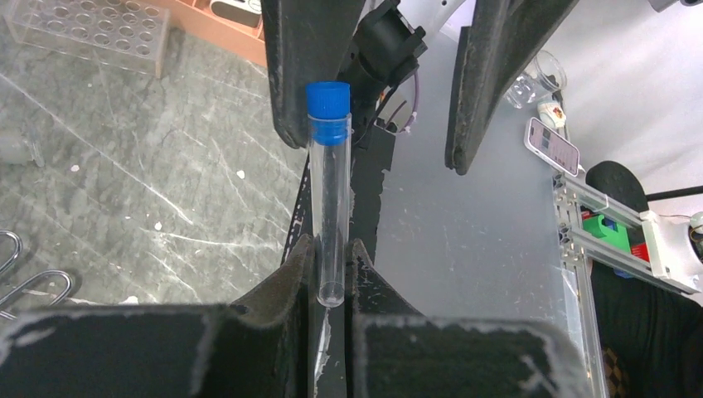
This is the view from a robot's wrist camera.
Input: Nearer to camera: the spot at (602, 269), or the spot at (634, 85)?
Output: the spot at (602, 269)
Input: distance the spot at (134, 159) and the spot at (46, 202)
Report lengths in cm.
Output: approximately 8.5 cm
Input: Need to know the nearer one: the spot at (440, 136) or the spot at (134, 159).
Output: the spot at (134, 159)
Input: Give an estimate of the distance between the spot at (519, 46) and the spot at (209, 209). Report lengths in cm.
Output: approximately 36.0 cm
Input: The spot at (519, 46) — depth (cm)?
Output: approximately 9.9 cm
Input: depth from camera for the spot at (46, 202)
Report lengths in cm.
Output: approximately 32.7 cm
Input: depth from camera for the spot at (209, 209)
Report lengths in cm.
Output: approximately 39.3 cm
